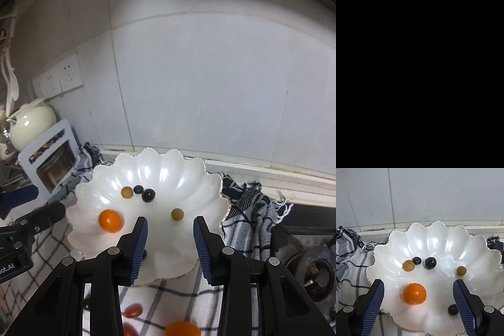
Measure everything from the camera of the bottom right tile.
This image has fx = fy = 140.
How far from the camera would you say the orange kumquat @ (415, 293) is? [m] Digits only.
0.247

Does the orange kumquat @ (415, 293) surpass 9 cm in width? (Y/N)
N

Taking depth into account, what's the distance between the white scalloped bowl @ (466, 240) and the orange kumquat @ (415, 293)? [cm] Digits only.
19.6

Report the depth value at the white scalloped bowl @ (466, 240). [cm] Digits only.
35.4

